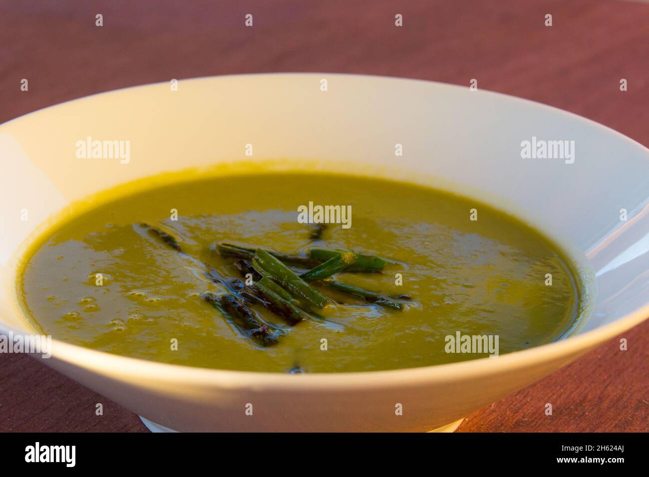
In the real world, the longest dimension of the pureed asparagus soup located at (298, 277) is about 17 centimetres.
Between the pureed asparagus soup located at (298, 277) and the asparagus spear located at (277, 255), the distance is 2 centimetres.
